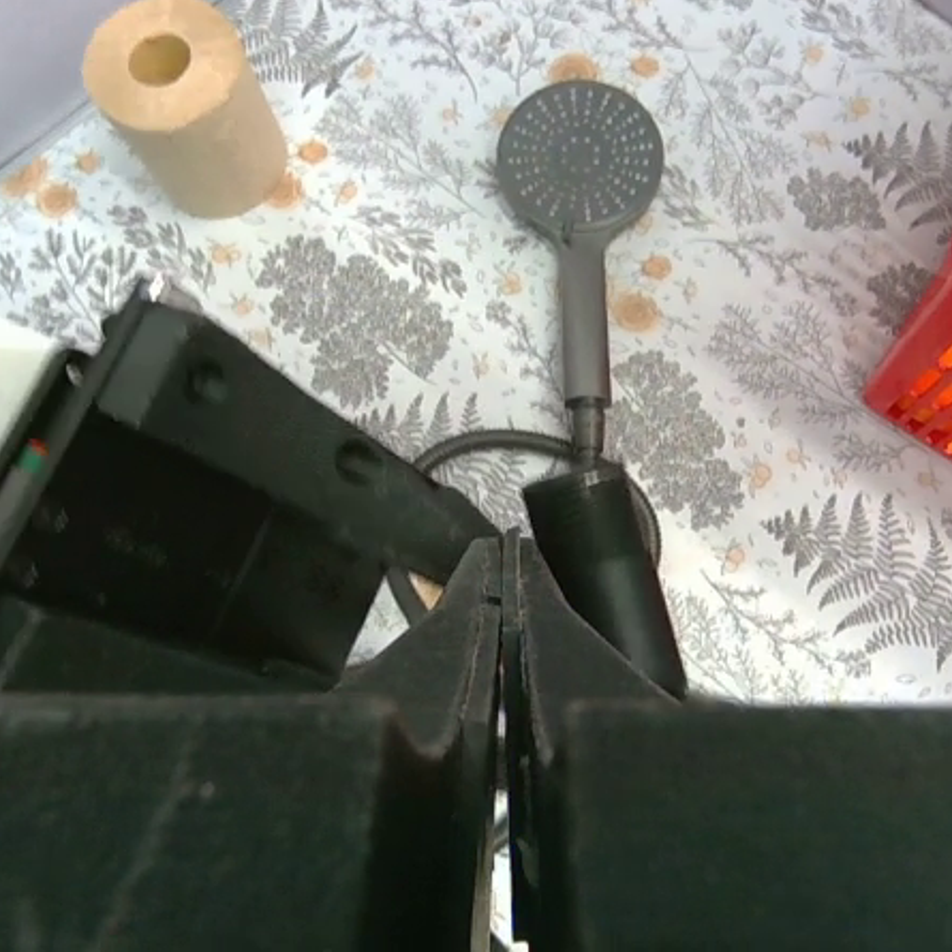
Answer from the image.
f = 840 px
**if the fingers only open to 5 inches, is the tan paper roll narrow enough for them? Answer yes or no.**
yes

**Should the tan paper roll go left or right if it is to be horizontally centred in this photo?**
right

